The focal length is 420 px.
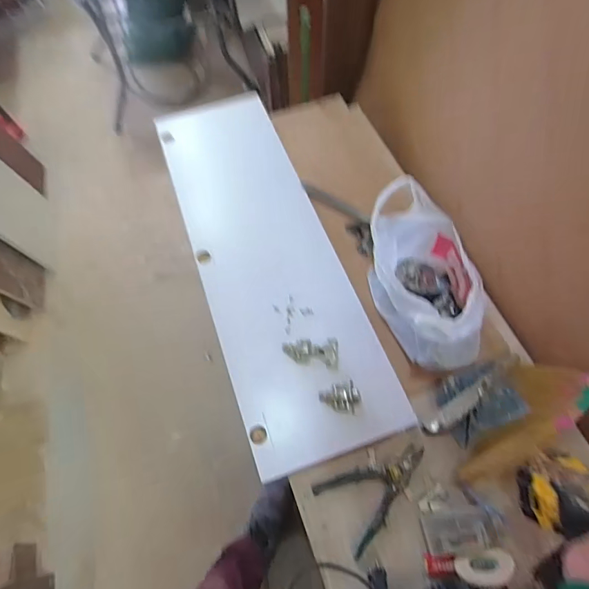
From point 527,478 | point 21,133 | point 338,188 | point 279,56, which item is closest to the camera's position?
point 527,478

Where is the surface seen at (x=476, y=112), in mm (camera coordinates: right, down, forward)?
(433, -433, 989)

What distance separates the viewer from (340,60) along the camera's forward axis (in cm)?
136.7

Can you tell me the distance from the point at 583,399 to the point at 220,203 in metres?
0.923

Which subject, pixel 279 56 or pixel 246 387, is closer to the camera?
pixel 246 387

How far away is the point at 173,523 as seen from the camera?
4.470 ft

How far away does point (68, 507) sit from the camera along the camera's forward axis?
1.347 meters

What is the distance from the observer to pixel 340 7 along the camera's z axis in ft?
4.186

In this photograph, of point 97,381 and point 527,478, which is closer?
point 527,478

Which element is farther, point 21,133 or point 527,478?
point 21,133

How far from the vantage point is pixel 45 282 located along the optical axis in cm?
161.6

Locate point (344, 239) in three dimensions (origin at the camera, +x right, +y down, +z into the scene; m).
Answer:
(0.127, -0.143, 1.070)

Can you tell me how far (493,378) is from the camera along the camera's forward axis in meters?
0.941

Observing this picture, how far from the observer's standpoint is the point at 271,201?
113.1cm

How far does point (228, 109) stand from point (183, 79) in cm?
114.9

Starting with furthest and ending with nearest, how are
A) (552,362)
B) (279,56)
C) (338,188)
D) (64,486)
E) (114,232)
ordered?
(114,232), (279,56), (64,486), (338,188), (552,362)

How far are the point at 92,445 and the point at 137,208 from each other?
97.9 cm

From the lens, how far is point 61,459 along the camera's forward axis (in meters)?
1.407

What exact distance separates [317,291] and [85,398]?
99.3cm

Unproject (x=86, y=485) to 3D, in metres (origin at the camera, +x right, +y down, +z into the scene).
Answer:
(-0.684, 0.624, 1.374)

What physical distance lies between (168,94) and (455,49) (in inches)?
65.74

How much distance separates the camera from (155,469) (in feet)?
4.616

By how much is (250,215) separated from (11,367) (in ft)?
3.636
